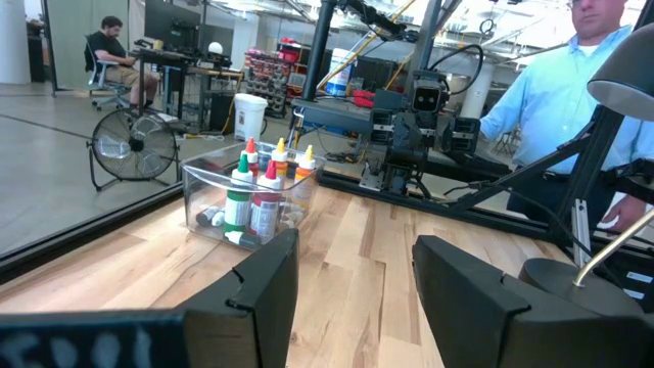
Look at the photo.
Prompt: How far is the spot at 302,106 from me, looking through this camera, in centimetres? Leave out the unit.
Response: 111.2

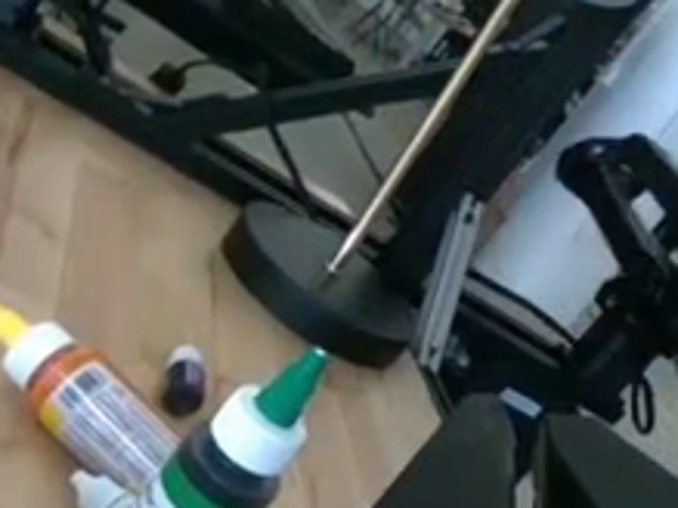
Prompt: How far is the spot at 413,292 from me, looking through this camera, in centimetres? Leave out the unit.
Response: 62.1

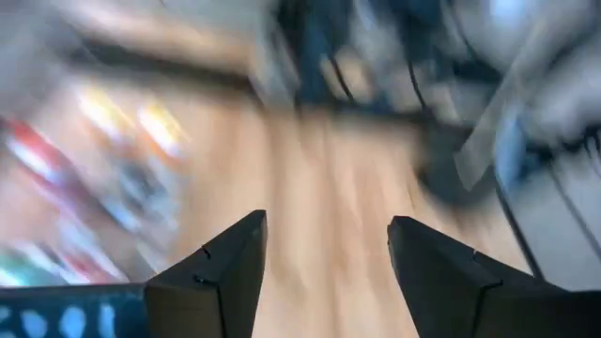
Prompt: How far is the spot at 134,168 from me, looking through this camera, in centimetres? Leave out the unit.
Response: 38.2

